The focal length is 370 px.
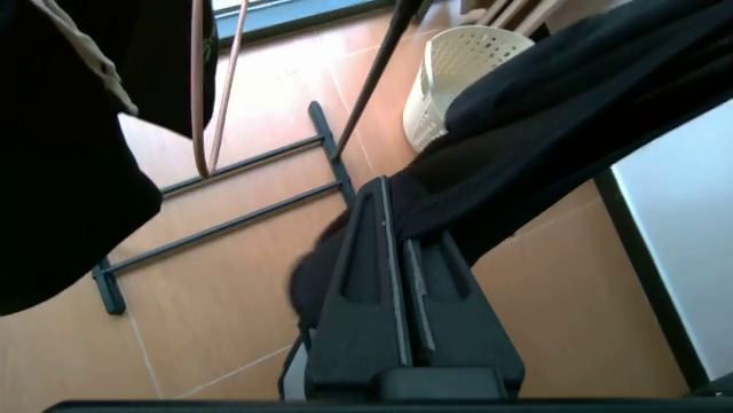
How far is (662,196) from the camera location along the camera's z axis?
3.812 ft

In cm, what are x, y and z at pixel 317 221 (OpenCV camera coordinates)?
(-14.1, 5.1, 116.3)

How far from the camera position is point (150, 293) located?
3.425 ft

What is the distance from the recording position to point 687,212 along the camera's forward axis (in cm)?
110.9

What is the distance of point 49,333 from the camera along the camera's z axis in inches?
38.75

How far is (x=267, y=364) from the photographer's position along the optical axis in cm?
107.2

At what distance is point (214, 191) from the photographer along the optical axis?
1121 millimetres

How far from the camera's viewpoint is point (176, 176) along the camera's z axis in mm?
1104

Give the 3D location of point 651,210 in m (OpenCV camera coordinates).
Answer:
(0.952, 0.017, 1.215)

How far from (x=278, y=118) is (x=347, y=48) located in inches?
13.79

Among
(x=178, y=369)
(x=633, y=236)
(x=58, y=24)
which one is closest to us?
(x=58, y=24)

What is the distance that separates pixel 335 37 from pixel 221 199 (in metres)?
0.668

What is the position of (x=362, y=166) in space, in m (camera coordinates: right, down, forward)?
(-0.002, -0.127, 1.222)

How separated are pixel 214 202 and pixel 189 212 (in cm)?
7.7

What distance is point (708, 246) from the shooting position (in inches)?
42.86

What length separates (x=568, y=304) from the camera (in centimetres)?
128.2

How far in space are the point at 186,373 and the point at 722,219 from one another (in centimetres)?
156.0

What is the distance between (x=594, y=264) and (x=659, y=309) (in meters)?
0.272

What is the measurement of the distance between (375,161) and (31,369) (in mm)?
1110

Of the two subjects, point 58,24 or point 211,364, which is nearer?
point 58,24

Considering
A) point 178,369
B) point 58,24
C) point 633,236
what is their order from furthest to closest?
point 633,236 → point 178,369 → point 58,24

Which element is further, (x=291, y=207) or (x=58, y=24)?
(x=291, y=207)

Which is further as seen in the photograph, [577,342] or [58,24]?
[577,342]
